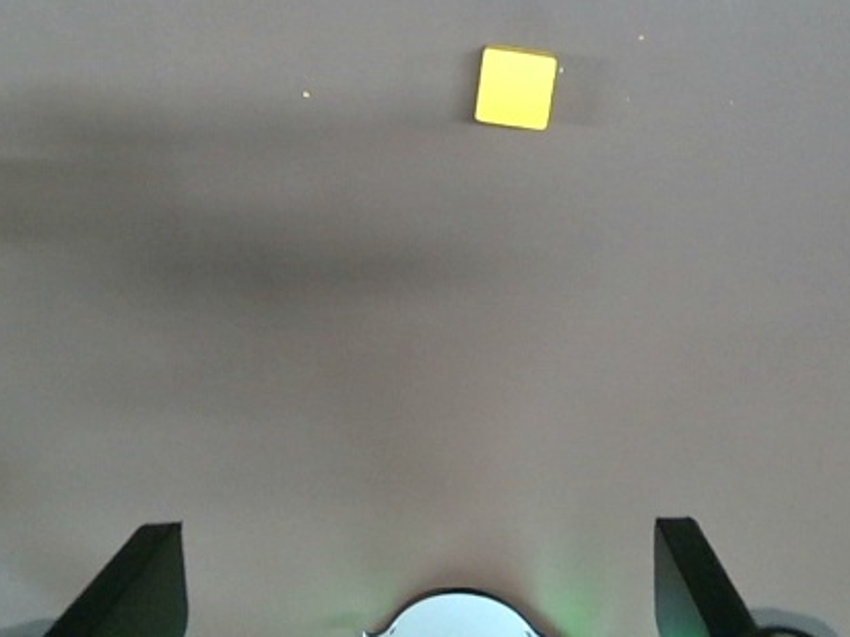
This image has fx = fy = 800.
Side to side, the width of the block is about 5.0 cm.
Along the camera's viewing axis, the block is 54.1 cm out.
